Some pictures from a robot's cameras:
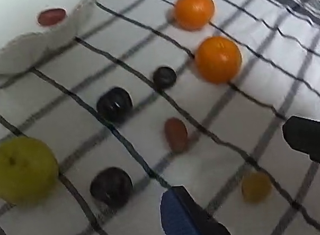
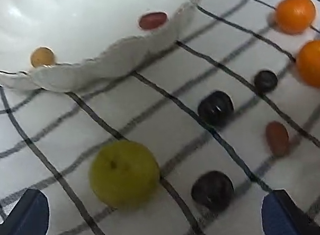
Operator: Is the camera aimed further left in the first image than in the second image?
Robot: no
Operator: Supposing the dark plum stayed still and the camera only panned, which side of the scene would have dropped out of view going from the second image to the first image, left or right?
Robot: left
